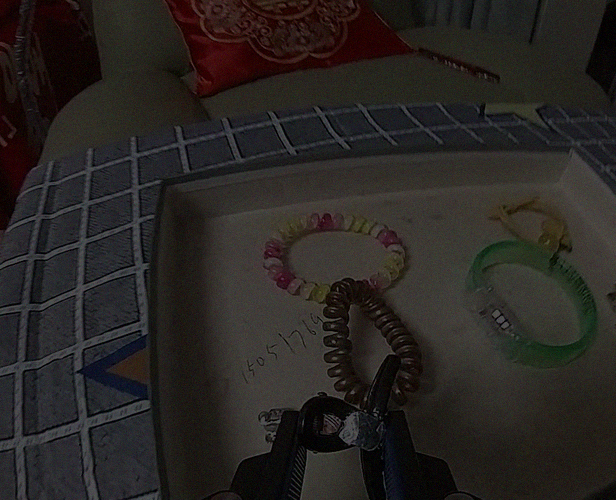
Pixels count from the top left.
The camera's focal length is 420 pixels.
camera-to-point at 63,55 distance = 90 cm
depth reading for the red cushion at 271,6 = 67 cm
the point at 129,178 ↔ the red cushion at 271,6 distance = 54 cm
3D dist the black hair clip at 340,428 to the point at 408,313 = 9 cm
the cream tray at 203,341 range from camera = 18 cm
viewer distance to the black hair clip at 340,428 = 11 cm
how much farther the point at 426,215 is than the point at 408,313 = 5 cm
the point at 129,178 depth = 29 cm
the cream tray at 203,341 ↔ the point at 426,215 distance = 15 cm
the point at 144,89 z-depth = 58 cm
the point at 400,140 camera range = 32 cm
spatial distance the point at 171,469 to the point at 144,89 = 60 cm
